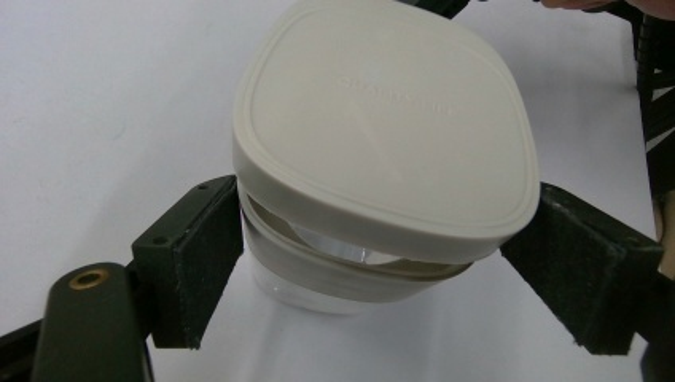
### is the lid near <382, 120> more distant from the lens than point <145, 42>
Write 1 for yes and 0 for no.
0

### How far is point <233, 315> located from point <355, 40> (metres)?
0.14 metres.

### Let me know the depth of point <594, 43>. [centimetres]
31 centimetres.

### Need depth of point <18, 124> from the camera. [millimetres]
191 millimetres.

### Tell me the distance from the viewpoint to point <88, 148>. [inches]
8 inches.

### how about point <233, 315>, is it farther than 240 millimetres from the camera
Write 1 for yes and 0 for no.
0

